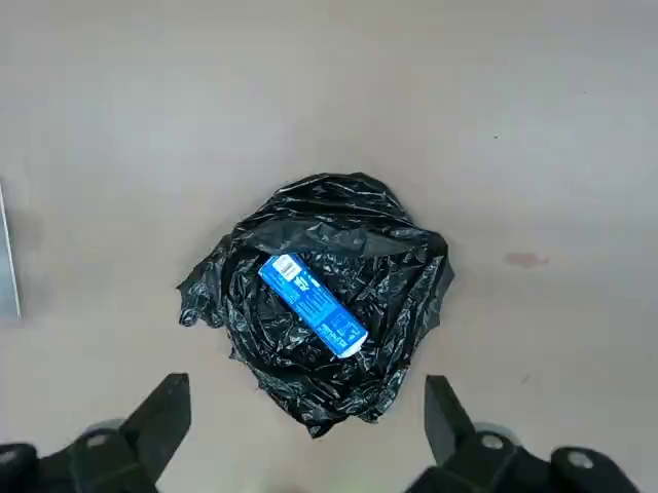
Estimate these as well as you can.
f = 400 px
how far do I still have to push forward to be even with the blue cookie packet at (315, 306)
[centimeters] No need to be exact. Estimated 41 centimetres.
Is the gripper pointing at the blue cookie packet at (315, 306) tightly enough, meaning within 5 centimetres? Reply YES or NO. NO
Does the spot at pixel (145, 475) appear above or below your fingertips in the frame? The spot at pixel (145, 475) appears below the fingertips in the frame.
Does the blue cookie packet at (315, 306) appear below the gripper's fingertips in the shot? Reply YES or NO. NO.
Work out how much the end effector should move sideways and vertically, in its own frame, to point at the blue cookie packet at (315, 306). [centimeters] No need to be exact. You'd move 2 centimetres left and 8 centimetres down.
